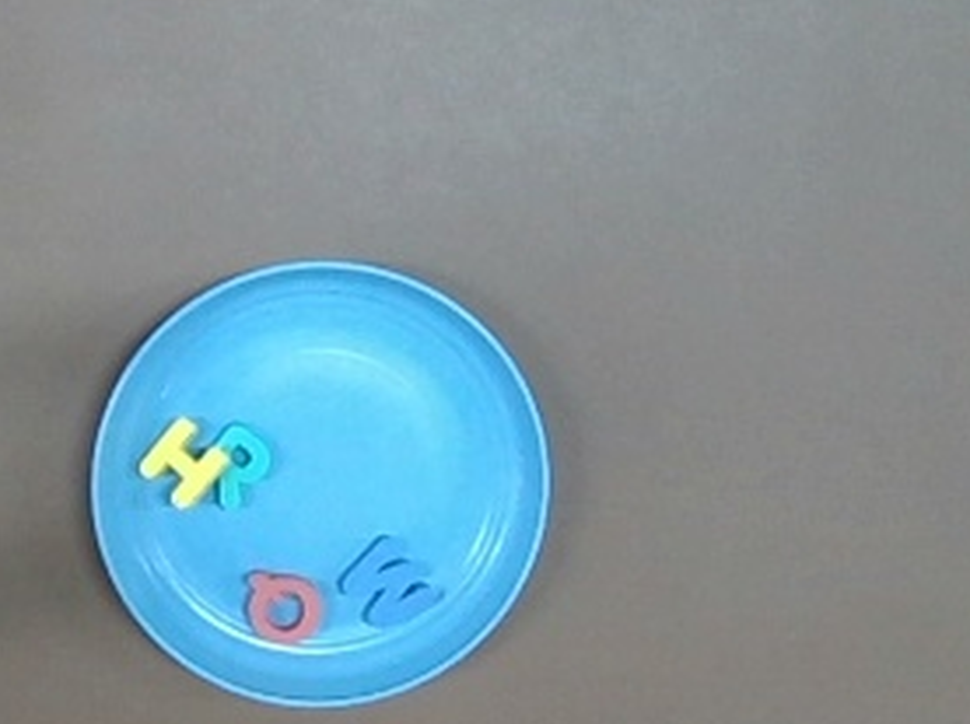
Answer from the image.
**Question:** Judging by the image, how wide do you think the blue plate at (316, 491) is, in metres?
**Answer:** About 0.197 metres.

